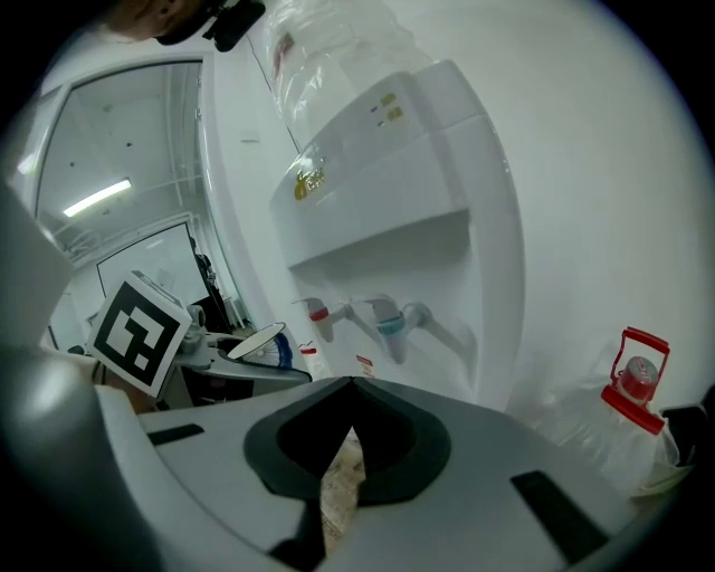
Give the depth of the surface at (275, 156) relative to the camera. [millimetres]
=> About 529 mm from the camera.
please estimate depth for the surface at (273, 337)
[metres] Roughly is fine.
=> It's 0.15 m away.
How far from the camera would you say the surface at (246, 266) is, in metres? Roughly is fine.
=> It's roughly 0.57 m from the lens.
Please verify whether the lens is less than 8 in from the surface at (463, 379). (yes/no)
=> yes
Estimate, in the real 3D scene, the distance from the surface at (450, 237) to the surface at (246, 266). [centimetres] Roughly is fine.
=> Roughly 68 cm in a straight line.
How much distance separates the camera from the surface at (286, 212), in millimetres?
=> Depth: 183 mm.
